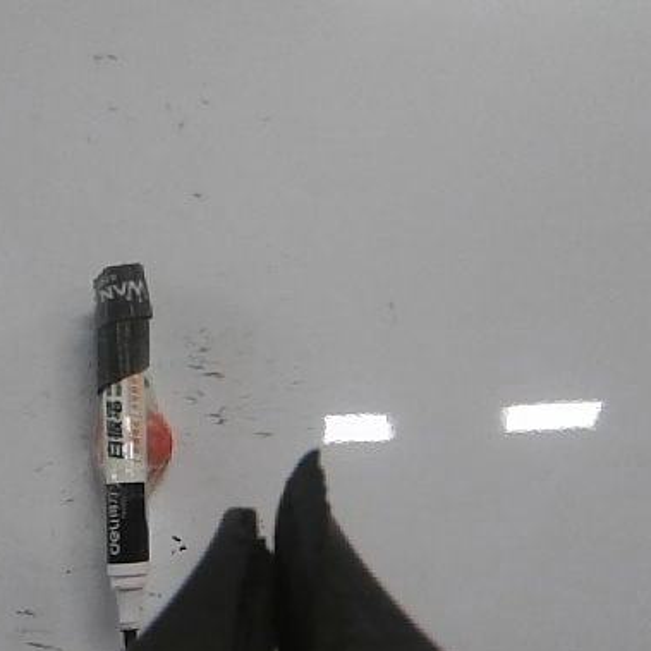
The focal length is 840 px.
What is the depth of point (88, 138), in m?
0.346
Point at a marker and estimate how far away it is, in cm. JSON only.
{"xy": [126, 313], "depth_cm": 30.6}
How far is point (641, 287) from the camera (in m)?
0.345
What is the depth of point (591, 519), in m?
0.329
